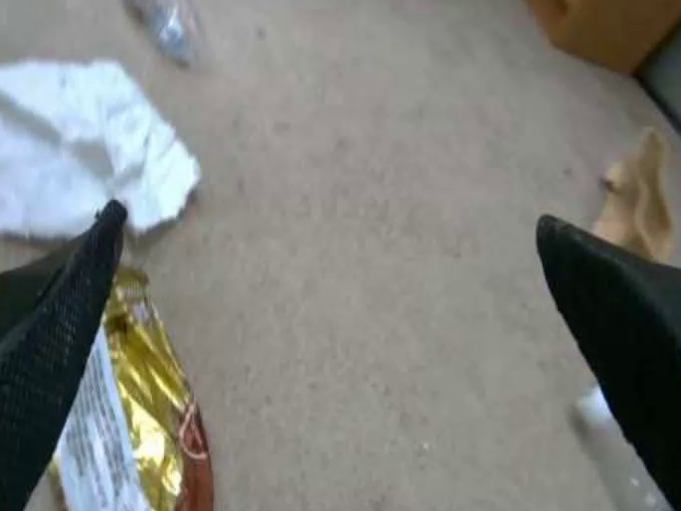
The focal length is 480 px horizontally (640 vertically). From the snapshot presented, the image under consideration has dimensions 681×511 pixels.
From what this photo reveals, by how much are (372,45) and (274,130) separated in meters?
0.176

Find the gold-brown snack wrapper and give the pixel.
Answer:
(136,419)

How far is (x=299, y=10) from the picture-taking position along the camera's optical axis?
43.8 centimetres

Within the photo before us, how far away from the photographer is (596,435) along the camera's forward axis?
14.16 inches

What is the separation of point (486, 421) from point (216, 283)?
0.582 ft

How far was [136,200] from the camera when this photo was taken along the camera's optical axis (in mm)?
258

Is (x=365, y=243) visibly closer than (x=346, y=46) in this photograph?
Yes

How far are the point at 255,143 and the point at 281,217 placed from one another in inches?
1.88

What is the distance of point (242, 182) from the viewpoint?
302mm

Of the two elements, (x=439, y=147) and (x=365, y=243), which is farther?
(x=439, y=147)

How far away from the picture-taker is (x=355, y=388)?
27.2cm

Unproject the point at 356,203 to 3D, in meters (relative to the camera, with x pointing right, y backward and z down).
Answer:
(0.010, -0.346, -0.028)

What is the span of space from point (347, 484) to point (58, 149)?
0.198 meters

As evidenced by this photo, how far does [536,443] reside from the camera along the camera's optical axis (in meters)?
0.322

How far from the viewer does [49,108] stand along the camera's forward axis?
246 millimetres

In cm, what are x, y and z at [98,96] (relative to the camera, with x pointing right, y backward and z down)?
(-14.0, -26.6, -6.9)

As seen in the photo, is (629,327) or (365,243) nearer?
(629,327)

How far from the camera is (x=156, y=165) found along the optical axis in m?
0.269
